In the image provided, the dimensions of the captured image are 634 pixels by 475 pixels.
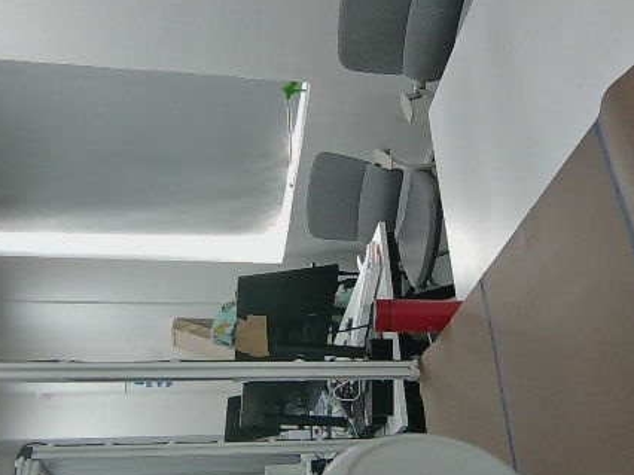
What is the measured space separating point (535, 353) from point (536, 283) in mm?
93

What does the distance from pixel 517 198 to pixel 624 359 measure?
56.0 centimetres

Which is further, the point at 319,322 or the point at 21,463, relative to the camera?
the point at 319,322

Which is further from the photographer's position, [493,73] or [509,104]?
[493,73]

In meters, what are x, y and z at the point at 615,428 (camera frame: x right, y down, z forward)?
(0.316, 0.202, 0.712)

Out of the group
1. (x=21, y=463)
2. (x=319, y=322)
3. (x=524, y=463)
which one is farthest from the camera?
(x=319, y=322)

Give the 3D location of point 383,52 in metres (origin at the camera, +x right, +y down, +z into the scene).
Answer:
(0.245, -0.686, 2.526)

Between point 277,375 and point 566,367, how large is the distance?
68.8 centimetres

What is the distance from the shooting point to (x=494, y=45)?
1.340 m

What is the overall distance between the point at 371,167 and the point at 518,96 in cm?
192.9

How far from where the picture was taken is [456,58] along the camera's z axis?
1.566m

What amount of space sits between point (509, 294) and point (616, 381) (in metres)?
0.292

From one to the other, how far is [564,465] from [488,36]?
880 millimetres

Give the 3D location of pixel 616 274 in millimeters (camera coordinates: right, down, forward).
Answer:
(321, 40, 716)

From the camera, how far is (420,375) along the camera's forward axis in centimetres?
142.0

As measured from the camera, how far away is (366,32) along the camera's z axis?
2478mm

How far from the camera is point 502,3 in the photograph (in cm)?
130.2

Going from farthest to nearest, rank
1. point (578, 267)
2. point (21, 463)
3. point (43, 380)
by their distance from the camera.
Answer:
1. point (21, 463)
2. point (43, 380)
3. point (578, 267)

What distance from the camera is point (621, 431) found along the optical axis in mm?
702

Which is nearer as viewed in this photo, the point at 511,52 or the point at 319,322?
the point at 511,52

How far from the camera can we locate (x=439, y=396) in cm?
129.8

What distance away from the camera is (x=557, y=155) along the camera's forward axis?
106.9cm

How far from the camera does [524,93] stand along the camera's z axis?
3.918ft
